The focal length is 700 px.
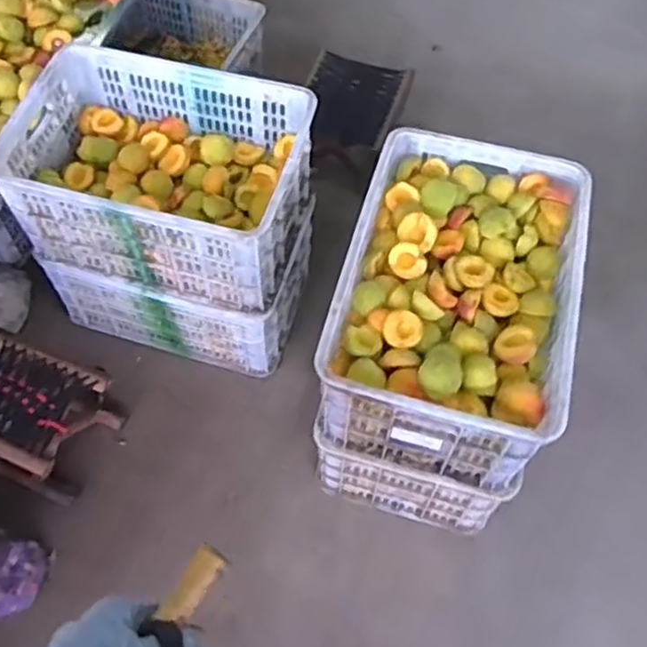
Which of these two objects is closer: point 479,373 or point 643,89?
point 479,373

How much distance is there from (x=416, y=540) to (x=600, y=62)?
5.357 feet

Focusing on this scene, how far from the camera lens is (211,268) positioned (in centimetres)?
129.8

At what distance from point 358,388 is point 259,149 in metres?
0.65

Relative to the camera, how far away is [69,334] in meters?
1.66

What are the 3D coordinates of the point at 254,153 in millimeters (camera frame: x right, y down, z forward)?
(-144, -356, 1437)

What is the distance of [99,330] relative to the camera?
1673mm

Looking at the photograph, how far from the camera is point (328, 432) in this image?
4.058ft

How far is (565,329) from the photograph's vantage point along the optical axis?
3.558 feet

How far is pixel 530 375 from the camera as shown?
1081 mm

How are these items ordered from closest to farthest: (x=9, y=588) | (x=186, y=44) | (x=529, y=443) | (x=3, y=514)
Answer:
(x=529, y=443)
(x=9, y=588)
(x=3, y=514)
(x=186, y=44)

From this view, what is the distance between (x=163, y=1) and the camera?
1.95 m

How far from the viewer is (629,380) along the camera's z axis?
149.9 cm

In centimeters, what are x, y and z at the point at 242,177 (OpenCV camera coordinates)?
(-16.4, -29.4, 138.3)

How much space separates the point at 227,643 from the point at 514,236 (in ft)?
3.00

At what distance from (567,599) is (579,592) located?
26 mm

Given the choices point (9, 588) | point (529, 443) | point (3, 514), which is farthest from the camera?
point (3, 514)

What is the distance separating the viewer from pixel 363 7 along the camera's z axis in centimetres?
228.0

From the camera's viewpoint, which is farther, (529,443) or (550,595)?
(550,595)

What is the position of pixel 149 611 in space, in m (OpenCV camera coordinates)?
(-0.130, 0.213, 0.537)

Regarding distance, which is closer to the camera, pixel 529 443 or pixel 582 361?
pixel 529 443

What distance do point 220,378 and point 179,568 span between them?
16.03 inches

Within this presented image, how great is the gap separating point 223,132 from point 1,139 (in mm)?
436
